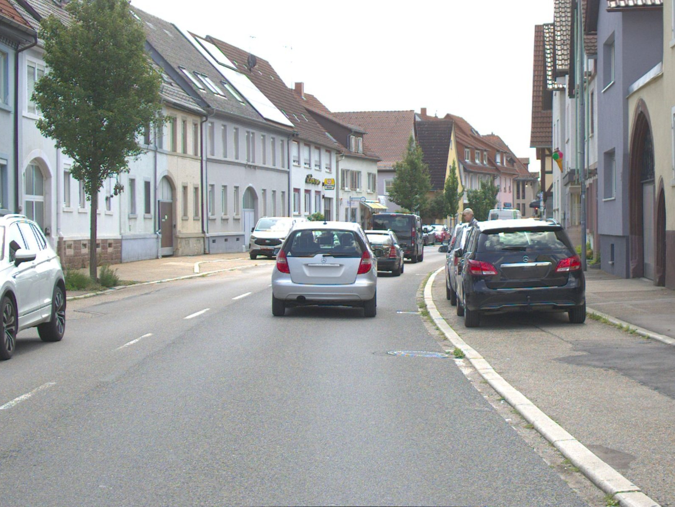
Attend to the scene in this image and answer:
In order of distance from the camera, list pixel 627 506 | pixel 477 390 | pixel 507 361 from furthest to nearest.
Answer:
pixel 507 361
pixel 477 390
pixel 627 506

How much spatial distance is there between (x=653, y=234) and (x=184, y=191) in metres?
33.1

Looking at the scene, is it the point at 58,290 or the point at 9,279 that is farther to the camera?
the point at 58,290

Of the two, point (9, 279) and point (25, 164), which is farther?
point (25, 164)

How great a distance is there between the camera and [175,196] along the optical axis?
62474mm

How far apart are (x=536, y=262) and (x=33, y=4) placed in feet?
97.6

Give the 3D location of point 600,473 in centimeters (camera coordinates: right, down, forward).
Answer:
(162, 135, 893)

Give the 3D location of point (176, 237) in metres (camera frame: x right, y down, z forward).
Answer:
(-6.96, -0.70, 62.40)

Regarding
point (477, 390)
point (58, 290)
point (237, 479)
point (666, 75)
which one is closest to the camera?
point (237, 479)

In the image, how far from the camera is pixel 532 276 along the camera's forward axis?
20403 mm

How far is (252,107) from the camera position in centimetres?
7669

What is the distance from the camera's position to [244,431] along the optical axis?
10.6 m

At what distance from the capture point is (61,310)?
18.3 meters

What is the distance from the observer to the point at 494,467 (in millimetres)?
9276

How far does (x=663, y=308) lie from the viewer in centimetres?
2308

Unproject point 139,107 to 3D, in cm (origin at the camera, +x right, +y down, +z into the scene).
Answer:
(-508, -370, 3711)

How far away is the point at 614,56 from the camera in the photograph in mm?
39476

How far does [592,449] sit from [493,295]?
10653 mm

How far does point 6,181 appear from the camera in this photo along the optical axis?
38.7 m

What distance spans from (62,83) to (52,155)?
6.02m

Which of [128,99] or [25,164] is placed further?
[25,164]

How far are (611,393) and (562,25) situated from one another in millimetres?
52031

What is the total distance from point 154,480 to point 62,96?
30.0 meters
